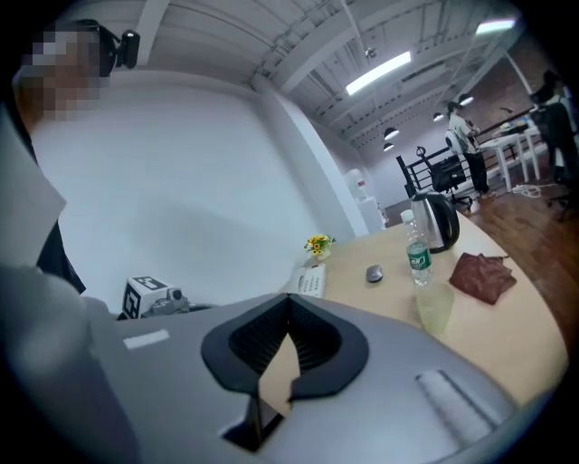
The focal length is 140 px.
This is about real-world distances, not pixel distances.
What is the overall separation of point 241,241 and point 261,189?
42.6cm

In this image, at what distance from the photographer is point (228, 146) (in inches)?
34.51

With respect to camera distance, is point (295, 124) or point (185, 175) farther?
point (295, 124)

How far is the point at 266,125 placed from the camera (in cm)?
128.7

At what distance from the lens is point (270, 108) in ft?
4.13

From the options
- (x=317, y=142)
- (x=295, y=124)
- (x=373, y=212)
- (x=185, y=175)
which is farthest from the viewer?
(x=373, y=212)

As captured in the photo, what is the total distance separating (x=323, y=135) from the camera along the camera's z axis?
2956 millimetres

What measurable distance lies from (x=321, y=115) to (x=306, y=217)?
3.13 meters

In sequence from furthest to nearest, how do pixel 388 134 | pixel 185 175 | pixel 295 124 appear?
pixel 388 134, pixel 295 124, pixel 185 175

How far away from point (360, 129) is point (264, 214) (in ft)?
16.42

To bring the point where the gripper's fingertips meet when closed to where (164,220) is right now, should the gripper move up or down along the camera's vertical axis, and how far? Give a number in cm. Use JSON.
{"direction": "up", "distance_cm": 9.1}

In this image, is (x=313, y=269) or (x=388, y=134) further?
(x=388, y=134)

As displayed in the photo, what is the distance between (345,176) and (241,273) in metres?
1.83

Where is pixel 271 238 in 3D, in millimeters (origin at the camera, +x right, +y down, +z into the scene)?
(-126, 67, 903)

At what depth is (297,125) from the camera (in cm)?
120.4

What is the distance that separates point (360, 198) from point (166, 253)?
82.54 inches

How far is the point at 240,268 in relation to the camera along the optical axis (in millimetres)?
696

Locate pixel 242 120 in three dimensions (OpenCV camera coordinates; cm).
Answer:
(-46.4, -103.6, 105.7)

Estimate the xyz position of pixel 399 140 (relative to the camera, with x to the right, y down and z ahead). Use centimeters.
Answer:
(404.9, -330.9, 373.4)

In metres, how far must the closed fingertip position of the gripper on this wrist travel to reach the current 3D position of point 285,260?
0.83

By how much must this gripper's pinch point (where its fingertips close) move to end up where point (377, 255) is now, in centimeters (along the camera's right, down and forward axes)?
(42.8, 7.4, 48.4)

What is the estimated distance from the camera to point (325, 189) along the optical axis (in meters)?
1.28

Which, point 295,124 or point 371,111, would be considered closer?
point 295,124

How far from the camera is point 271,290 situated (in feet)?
2.55

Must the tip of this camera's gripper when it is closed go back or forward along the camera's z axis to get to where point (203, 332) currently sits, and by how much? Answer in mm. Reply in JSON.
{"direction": "back", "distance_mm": 64}

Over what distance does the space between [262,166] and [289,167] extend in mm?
358

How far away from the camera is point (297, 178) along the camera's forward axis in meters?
1.34
